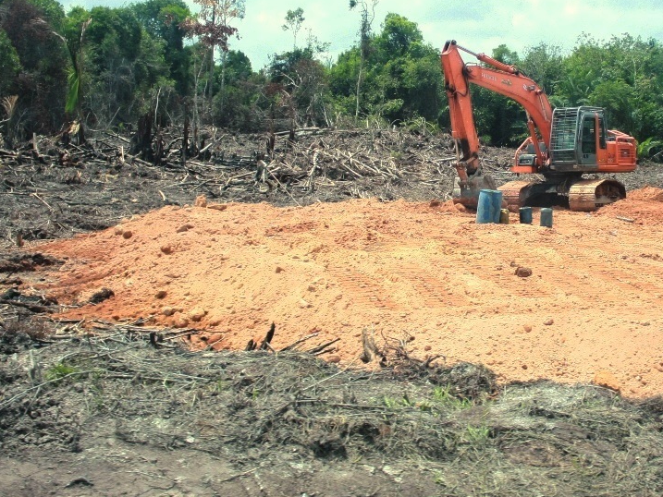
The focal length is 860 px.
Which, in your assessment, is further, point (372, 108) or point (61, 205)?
point (372, 108)

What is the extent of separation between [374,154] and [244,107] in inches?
362

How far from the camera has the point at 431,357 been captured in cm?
686

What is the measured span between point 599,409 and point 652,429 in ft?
1.31

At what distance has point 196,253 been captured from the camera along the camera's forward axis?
35.4ft

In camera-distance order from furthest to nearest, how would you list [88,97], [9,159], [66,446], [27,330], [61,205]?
[88,97]
[9,159]
[61,205]
[27,330]
[66,446]

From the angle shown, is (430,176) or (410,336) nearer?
(410,336)

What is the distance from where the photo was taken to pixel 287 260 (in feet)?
33.1

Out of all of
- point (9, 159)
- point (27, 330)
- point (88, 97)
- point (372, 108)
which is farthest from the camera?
point (372, 108)

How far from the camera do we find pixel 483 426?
537 centimetres

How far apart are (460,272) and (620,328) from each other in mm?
2636

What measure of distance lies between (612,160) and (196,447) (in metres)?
14.7

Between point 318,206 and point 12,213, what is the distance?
560 centimetres

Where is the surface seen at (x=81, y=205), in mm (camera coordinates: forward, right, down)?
(16950, -4906, -845)

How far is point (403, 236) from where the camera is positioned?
1194 centimetres

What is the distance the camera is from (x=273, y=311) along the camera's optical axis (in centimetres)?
865

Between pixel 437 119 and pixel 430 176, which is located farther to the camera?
pixel 437 119

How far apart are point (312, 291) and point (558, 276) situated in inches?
122

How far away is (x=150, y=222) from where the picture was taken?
13.5 meters

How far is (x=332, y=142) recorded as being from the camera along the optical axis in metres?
24.8

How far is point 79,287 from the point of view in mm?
10329

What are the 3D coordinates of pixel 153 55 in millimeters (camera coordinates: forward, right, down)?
(36111, -7485, -8087)

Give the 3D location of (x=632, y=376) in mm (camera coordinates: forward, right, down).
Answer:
(6806, 2375, 1009)
